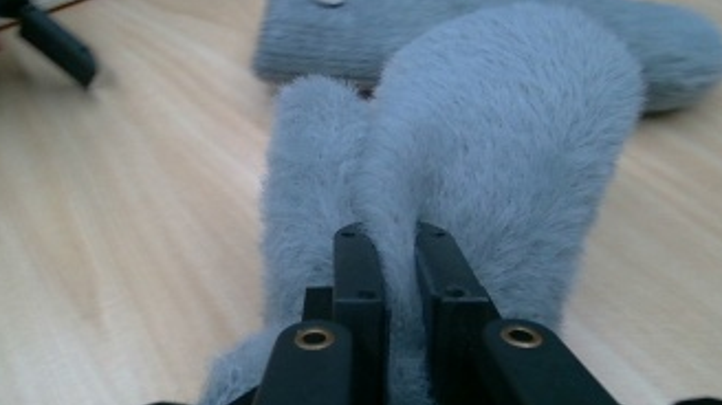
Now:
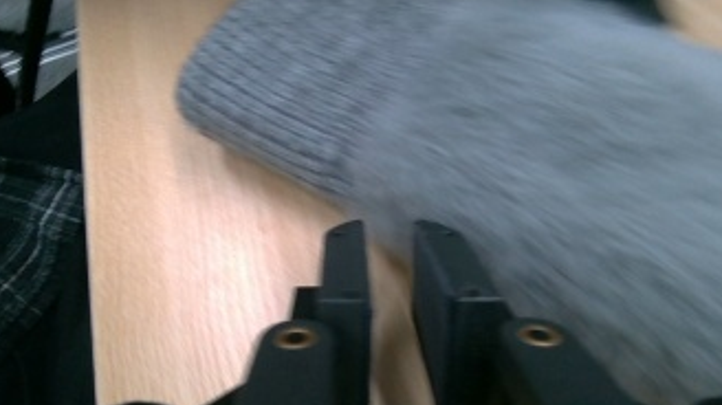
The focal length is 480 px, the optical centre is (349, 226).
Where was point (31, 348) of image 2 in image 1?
out of view
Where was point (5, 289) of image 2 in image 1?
out of view
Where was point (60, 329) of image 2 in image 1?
out of view
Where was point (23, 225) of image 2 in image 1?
out of view
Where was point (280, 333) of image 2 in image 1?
on the gripper
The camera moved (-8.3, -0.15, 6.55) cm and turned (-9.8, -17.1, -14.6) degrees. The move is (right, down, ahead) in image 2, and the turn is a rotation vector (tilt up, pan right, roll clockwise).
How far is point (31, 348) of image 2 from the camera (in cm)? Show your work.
Same point in image 1: out of view, so can't triangulate
Estimated depth ≈ 20.3 cm
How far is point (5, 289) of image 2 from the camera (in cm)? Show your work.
Same point in image 1: out of view, so can't triangulate
Estimated depth ≈ 20.8 cm
